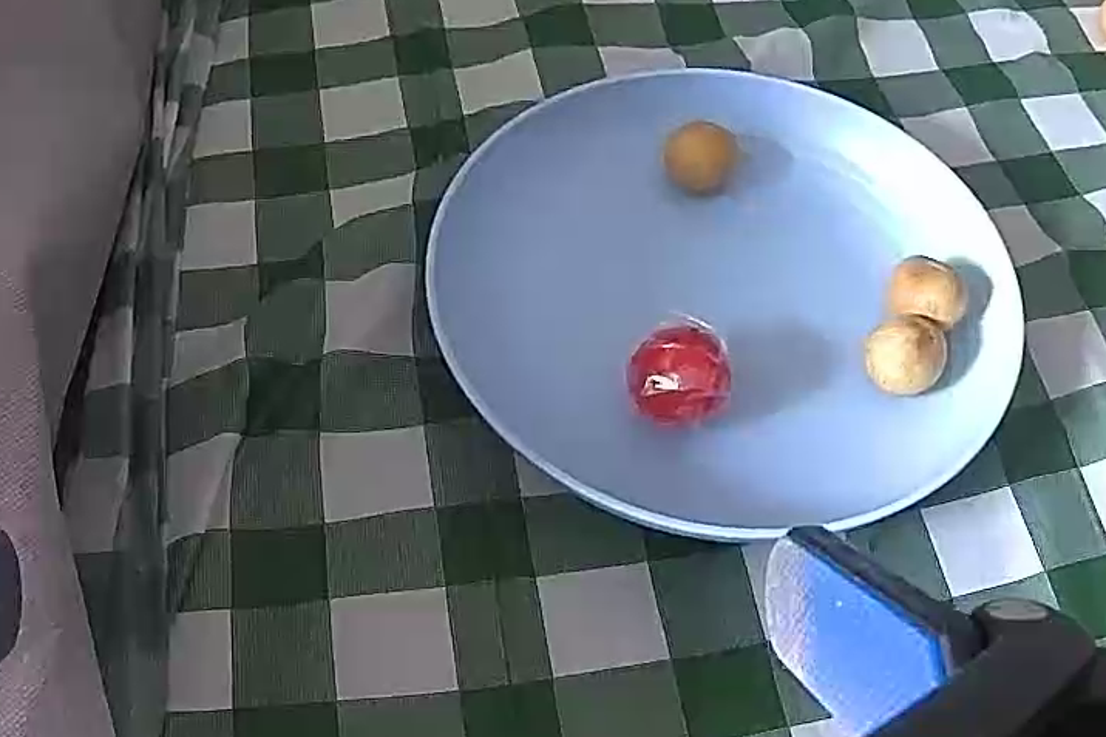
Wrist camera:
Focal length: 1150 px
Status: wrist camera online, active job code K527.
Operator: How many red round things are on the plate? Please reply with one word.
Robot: One
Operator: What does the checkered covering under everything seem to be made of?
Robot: Woven fabric
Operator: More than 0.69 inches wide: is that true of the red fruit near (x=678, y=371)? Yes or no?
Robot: Yes
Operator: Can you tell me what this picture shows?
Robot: A light blue plate holding a shiny red ball-like item and some small tan and brown round items sits on a green and white checkered cloth, with part of a gripper at the lower right.
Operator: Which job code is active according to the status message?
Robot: K527
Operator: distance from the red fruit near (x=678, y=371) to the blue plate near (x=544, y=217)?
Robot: About 3.5 inches
